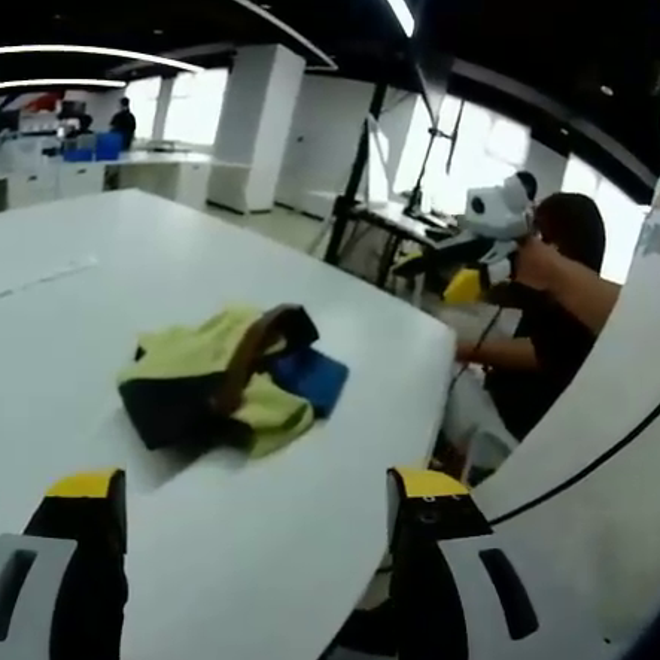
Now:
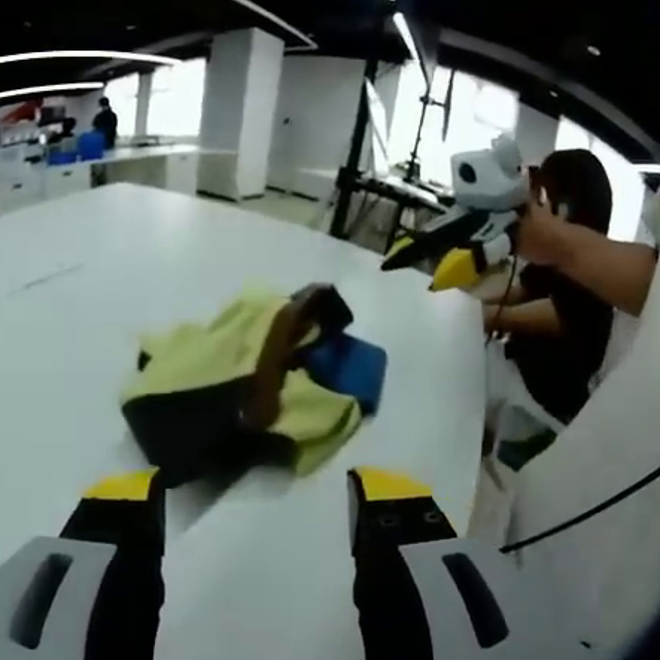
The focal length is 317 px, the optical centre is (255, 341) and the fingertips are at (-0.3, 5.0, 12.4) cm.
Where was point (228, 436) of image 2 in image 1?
[199, 416]
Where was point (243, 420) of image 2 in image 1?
[213, 406]
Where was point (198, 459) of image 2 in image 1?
[178, 434]
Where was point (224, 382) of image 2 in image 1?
[201, 375]
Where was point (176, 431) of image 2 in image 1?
[159, 408]
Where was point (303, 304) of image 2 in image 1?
[272, 320]
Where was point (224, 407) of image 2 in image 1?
[199, 394]
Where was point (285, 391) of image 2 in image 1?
[249, 387]
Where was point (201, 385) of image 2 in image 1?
[184, 375]
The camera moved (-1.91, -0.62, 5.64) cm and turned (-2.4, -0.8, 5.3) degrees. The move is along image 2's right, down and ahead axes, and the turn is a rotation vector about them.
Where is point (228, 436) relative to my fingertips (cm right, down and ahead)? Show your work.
Match in image 1: (199, 416)
Lens distortion: small
Without the rotation = (199, 416) rotated by (2.4, 0.8, -5.3) degrees = (211, 407)
Disparity in y = 407 − 436 = -29 px
Pixels from centre = 407 − 341 = 66 px
Depth = (focal length × move down − pixels from centre × move ahead) / disparity = (317 × (-0.62) − 66 × 5.64) / (-29) = (-196.54 − 372.24) / (-29) = -568.78 / (-29) = 19.6 cm
Right of the camera = (x − centre x) × depth / focal length = (228 − 255) × 19.6 / 317 = -1.7 cm
Down from the camera = (y − centre y) × depth / focal length = (436 − 341) × 19.6 / 317 = 5.9 cm
From the fingertips = (right, down, depth) − fingertips = (-1.7, 5.9, 19.6) − (-0.3, 5.0, 12.4) = (-1.4, 0.9, 7.2) cm
Between the fingers? no
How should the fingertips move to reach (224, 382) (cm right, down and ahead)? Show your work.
Match in image 1: (201, 375)
Lens distortion: small
Without the rotation = (201, 375) rotated by (2.4, 0.8, -5.3) degrees = (208, 366)
Disparity in x = 208 − 224 = -16 px
Pixels from centre = 208 − 255 = -47 px
Depth = (focal length × move right − pixels from centre × move ahead) / disparity = (317 × (-1.91) − (-47) × 5.64) / (-16) = (-605.47 − (-265.08)) / (-16) = -340.39 / (-16) = 21.3 cm
Right of the camera = (x − centre x) × depth / focal length = (224 − 255) × 21.3 / 317 = -2.1 cm
Down from the camera = (y − centre y) × depth / focal length = (382 − 341) × 21.3 / 317 = 2.8 cm
From the fingertips = (right, down, depth) − fingertips = (-2.1, 2.8, 21.3) − (-0.3, 5.0, 12.4) = (-1.8, -2.2, 8.9) cm
Between the fingers? no
